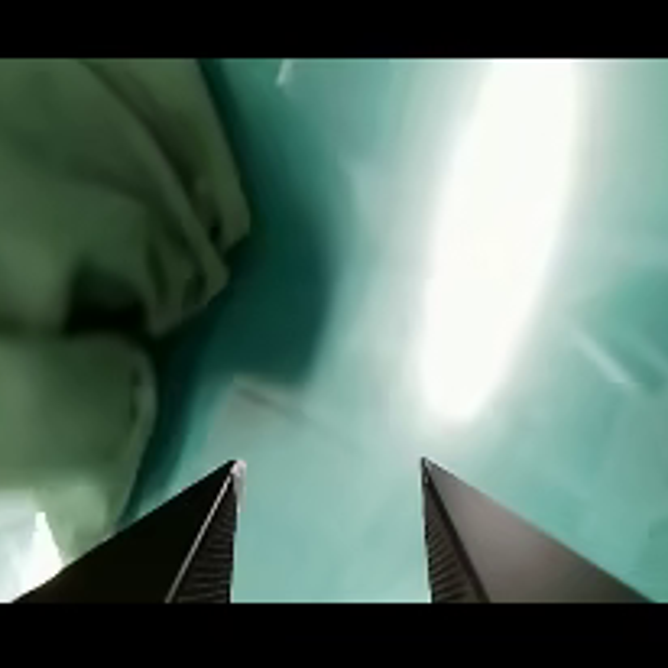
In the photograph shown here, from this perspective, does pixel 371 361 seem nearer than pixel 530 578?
No

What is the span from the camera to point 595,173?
0.219 metres

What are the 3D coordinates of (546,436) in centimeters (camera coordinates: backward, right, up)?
(-23.9, 6.7, -3.3)

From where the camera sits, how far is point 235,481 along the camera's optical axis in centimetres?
15.4

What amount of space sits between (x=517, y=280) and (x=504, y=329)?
0.016 m

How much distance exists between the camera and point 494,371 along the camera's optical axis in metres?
0.246

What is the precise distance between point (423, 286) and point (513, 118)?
0.059m

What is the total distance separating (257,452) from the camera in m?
0.309

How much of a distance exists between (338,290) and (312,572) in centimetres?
12.0

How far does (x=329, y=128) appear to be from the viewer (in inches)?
10.21

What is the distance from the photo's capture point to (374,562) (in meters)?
0.286

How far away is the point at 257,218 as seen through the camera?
284 millimetres

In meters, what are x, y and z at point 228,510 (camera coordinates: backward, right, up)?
(-0.149, -0.021, -0.036)

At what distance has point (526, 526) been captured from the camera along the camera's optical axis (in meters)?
0.135

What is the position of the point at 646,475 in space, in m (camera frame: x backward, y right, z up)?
(-0.226, 0.093, -0.042)

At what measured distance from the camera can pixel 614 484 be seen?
0.231m

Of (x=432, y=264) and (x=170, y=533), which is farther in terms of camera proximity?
(x=432, y=264)

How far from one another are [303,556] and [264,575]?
28 millimetres

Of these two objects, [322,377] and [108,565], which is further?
[322,377]

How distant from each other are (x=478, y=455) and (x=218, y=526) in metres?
0.134
